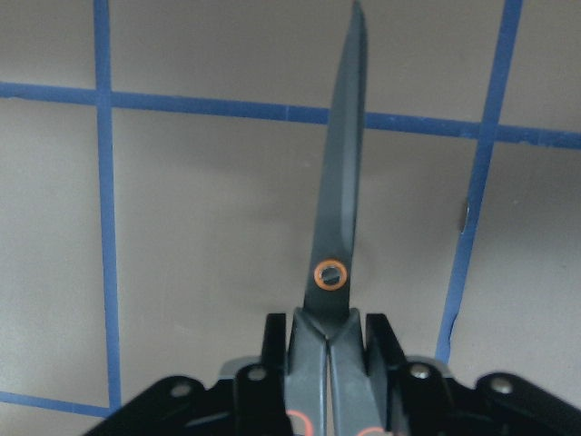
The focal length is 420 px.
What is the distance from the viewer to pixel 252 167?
0.274 metres

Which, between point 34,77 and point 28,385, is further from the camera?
point 28,385

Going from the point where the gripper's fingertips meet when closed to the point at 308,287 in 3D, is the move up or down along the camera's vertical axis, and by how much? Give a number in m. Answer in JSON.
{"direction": "up", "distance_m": 0.035}

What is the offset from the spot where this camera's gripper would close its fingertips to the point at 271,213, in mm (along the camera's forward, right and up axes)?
(119, -27, 61)

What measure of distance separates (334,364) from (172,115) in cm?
19.9

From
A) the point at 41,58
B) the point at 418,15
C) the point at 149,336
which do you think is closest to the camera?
the point at 418,15

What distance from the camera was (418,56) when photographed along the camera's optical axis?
0.819 ft

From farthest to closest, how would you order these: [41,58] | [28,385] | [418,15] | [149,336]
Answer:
[28,385] > [149,336] > [41,58] > [418,15]

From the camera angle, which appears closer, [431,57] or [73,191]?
[431,57]

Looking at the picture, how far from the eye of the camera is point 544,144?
25.5 cm

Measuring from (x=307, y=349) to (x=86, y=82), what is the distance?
0.232m

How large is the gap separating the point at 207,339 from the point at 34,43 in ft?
0.750

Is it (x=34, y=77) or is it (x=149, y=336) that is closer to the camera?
(x=34, y=77)

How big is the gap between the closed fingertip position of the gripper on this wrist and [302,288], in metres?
0.130

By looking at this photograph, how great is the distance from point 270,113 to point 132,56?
94mm

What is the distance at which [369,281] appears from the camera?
28.4cm

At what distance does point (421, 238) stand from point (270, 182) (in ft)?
0.345

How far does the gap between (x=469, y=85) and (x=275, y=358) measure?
20.6cm

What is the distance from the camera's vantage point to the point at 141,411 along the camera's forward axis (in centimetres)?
9.9

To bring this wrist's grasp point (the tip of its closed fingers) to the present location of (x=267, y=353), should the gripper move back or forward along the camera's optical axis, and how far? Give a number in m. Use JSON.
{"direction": "back", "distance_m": 0.032}

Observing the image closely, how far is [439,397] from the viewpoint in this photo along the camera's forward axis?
4.01 inches

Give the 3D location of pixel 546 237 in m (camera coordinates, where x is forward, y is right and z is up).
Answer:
(0.267, 0.161, -0.013)

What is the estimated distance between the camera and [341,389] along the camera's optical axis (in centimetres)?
13.3

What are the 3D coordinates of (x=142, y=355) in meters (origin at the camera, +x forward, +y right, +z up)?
(0.314, -0.113, -0.104)

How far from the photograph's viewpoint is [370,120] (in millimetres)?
260

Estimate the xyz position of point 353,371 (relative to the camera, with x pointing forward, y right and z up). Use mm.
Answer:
(135, 19, -50)

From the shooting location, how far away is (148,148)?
277 mm
